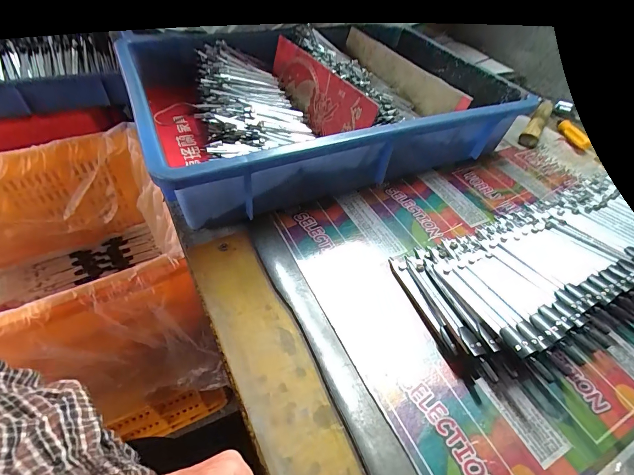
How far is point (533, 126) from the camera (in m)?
0.487
